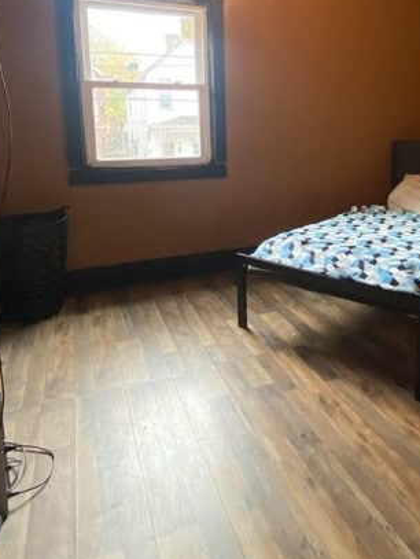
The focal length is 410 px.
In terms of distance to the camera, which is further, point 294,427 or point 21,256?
point 21,256

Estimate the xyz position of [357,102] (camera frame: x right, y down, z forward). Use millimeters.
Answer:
(1322, -1581, 3289)

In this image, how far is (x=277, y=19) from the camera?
2.87 metres

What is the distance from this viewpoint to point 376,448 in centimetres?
160

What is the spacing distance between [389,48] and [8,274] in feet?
11.5

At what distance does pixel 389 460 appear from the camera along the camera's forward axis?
154 centimetres

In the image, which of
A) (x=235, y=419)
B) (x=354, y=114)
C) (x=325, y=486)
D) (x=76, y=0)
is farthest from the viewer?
(x=354, y=114)

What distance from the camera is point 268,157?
10.6 feet

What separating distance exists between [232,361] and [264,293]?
872 mm

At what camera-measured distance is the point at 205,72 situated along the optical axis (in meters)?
2.89

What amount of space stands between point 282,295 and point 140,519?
171 cm

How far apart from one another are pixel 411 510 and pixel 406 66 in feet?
11.4

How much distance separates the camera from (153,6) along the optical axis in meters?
2.65

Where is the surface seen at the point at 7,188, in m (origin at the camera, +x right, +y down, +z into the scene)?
(-1.33, -0.64, 2.76)

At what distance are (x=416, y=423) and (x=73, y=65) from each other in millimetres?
2811

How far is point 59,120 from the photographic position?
8.96 feet

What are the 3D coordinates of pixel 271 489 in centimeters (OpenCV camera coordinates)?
(21, 63, 148)

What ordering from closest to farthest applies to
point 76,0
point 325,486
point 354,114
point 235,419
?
point 325,486, point 235,419, point 76,0, point 354,114

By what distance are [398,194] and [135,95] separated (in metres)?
2.27

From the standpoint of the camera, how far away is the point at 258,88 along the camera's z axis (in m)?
3.01

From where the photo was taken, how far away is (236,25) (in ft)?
9.20

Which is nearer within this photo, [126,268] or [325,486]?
[325,486]

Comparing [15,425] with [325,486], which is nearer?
[325,486]
